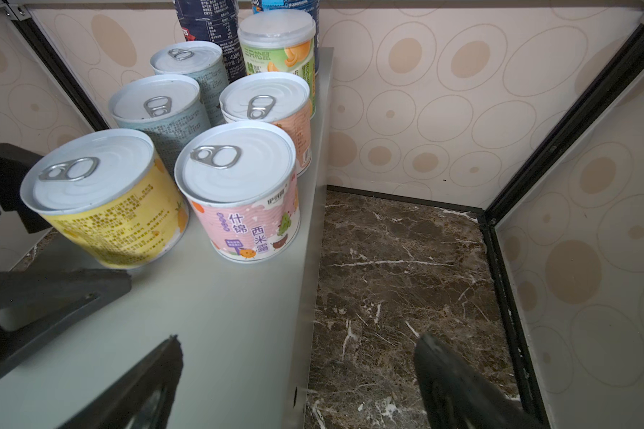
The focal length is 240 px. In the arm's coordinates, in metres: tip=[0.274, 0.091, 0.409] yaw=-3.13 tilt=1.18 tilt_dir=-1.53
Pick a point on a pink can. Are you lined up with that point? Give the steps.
Pink can: at (236, 177)
Spot straight below the gripper: (311, 413)
Gap right in the picture: about -0.036 m
Gap up in the picture: about 0.084 m
Picture right, in the arm's axes = (cos(yaw), sin(yaw)) = (cos(-3.13), sin(-3.13)) = (-1.000, -0.012)
Picture up, in the arm's axes = (-sin(yaw), cos(yaw)) = (0.012, -1.000)
Move = gap right * picture right + gap up * picture up = -0.036 * (-1.000, -0.012) + 0.084 * (0.012, -1.000) = (0.037, -0.084) m
Goal = tip + move = (0.274, 0.091) + (0.037, -0.084) = (0.311, 0.007) m
Length of the move = sqrt(0.037^2 + (-0.084)^2) = 0.092 m
Lined up (within 0.02 m)? 0.092 >= 0.02, so no
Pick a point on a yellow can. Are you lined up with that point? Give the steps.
Yellow can: at (102, 189)
Spot straight below the gripper: (311, 413)
Gap right in the picture: about -0.113 m
Gap up in the picture: about 0.078 m
Picture right, in the arm's axes = (cos(yaw), sin(yaw)) = (cos(-3.13), sin(-3.13)) = (-1.000, -0.012)
Picture up, in the arm's axes = (-sin(yaw), cos(yaw)) = (0.012, -1.000)
Move = gap right * picture right + gap up * picture up = -0.113 * (-1.000, -0.012) + 0.078 * (0.012, -1.000) = (0.114, -0.077) m
Goal = tip + move = (0.274, 0.091) + (0.114, -0.077) = (0.388, 0.014) m
Length of the move = sqrt(0.114^2 + (-0.077)^2) = 0.138 m
Lined up (within 0.02 m)? 0.138 >= 0.02, so no
